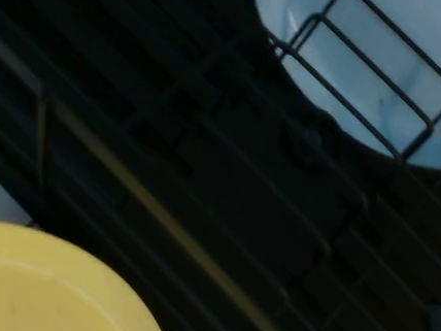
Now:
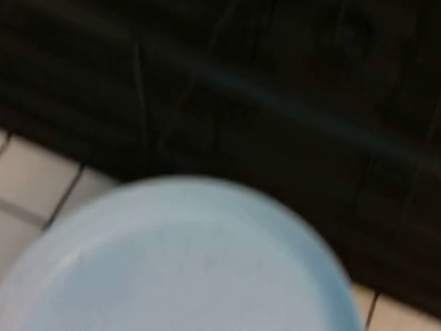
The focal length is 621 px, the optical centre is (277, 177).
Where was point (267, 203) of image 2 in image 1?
[133, 302]
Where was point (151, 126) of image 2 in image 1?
[59, 150]
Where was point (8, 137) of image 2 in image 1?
out of view
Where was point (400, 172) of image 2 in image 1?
[297, 310]
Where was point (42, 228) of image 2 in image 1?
out of view
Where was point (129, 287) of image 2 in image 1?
out of view
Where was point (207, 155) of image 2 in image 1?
[104, 208]
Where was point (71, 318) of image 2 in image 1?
out of view
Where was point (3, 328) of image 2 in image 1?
out of view
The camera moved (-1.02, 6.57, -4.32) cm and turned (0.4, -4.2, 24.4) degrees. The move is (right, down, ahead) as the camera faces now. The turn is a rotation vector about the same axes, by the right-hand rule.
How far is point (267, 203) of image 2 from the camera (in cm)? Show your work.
In image 1: (133, 302)
Lens distortion: small
With the camera's turn undone = (133, 302) rotated by (-0.4, 4.2, -24.4) degrees = (243, 343)
Shift in y = 343 − 203 = 140 px
Pixels from centre = 343 − 177 = 166 px
Depth = (focal length × move down − pixels from centre × move ahead) / shift = (621 × 6.57 − 166 × (-4.32)) / 140 = (4079.97 − (-717.12)) / 140 = 4797.09 / 140 = 34.3 cm
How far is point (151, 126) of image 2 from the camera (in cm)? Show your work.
In image 1: (59, 150)
Lens distortion: small
With the camera's turn undone = (59, 150) rotated by (-0.4, 4.2, -24.4) degrees = (117, 236)
Shift in y = 236 − 126 = 110 px
Pixels from centre = 236 − 177 = 59 px
Depth = (focal length × move down − pixels from centre × move ahead) / shift = (621 × 6.57 − 59 × (-4.32)) / 110 = (4079.97 − (-254.88)) / 110 = 4334.85 / 110 = 39.4 cm
